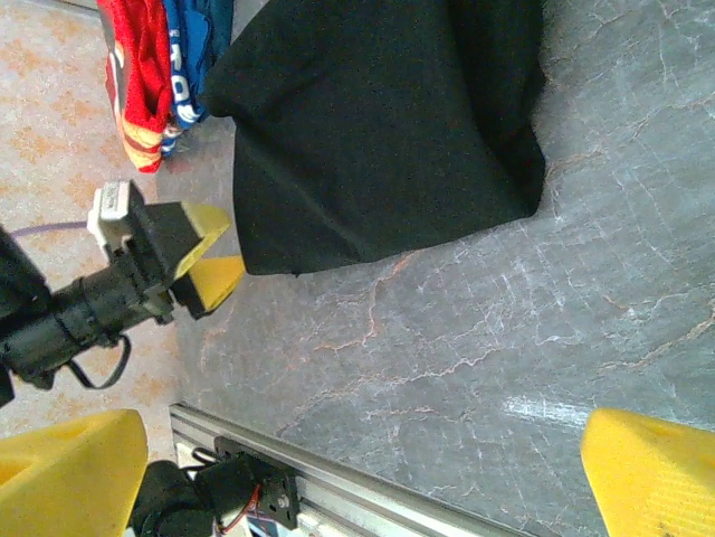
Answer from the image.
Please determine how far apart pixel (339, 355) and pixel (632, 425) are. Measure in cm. ~33 centimetres
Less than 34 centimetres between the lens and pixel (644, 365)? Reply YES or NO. YES
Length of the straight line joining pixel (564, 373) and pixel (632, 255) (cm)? ~7 centimetres
